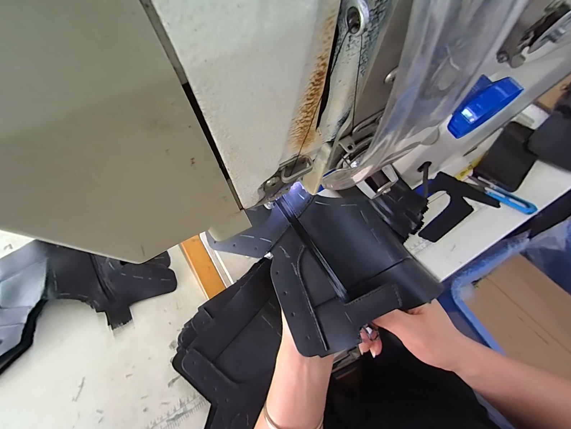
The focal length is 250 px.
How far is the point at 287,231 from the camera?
258 millimetres

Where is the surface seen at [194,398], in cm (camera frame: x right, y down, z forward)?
(-12.9, 26.1, 35.8)

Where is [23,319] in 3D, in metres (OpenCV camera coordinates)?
(-0.408, 0.164, 0.392)

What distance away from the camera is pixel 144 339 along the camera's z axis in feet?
1.306

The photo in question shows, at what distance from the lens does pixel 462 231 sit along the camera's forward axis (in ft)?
1.489

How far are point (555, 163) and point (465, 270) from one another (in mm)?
268

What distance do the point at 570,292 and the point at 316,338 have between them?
866 mm

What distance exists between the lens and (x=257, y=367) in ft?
1.125

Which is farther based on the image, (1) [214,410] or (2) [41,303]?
(2) [41,303]

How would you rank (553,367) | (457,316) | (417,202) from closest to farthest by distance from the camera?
(417,202), (457,316), (553,367)

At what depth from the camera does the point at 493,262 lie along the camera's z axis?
58.0 cm

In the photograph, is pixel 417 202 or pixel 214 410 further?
pixel 417 202

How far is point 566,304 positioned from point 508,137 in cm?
51.6

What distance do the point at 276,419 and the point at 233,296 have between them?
169 mm

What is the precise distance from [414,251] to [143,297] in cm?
46.5

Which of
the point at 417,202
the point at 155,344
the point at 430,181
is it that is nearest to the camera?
the point at 155,344

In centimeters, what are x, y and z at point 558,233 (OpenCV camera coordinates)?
(67.3, 4.6, 62.1)

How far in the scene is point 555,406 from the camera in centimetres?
24.7

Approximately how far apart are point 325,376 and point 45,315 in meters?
0.478

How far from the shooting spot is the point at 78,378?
0.381 metres

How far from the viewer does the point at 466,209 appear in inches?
18.25

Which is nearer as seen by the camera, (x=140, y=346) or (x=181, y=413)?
(x=181, y=413)

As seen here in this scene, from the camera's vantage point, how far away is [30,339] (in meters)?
0.401
